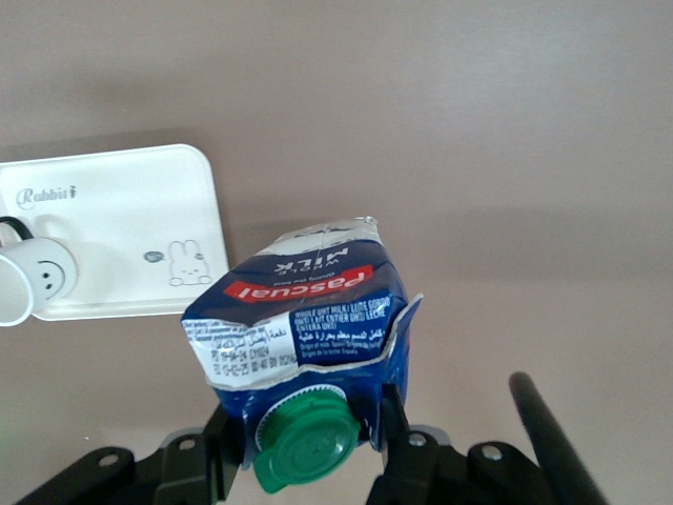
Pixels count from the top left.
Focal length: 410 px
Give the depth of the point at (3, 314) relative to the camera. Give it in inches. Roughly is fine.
19 in

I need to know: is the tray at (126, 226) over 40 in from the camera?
no

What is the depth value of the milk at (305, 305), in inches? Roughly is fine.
5 in

